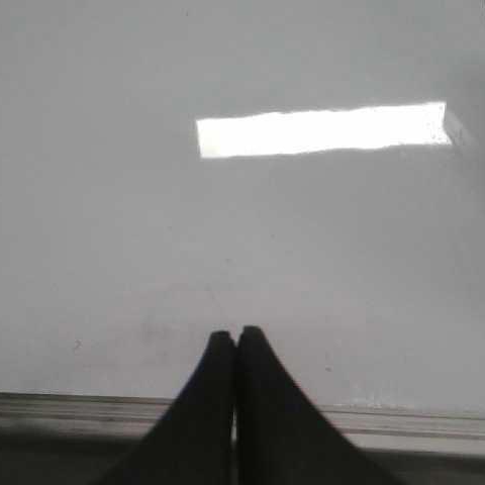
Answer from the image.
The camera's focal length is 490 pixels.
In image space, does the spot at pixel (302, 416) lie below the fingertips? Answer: yes
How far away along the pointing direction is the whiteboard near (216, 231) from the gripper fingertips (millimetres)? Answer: 155
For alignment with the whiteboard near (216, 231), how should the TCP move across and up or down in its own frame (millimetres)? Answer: 11 to the left, then 24 down
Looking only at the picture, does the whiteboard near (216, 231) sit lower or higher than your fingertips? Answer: higher
